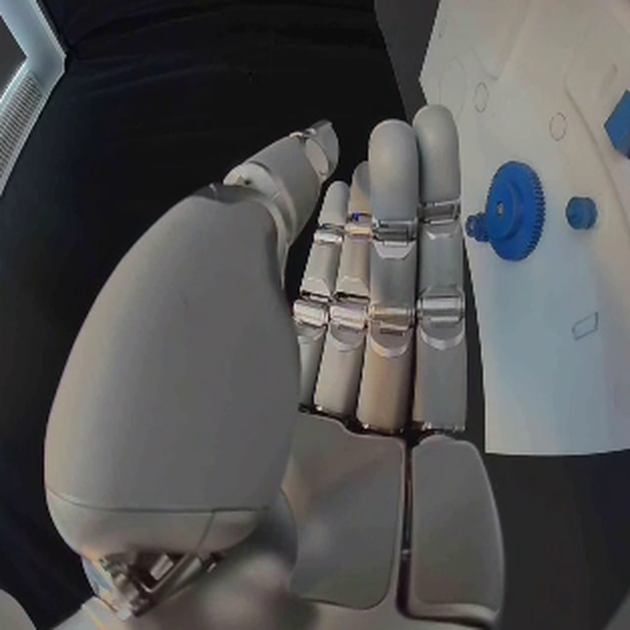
In camera coordinates, the spot at [292, 19] has a depth of 75.2 centimeters.
Measured from the camera, the spot at [151, 176] is 70.5 centimeters away.
The estimated distance from the spot at [65, 137] to the spot at [93, 121] is 16.4 centimeters.
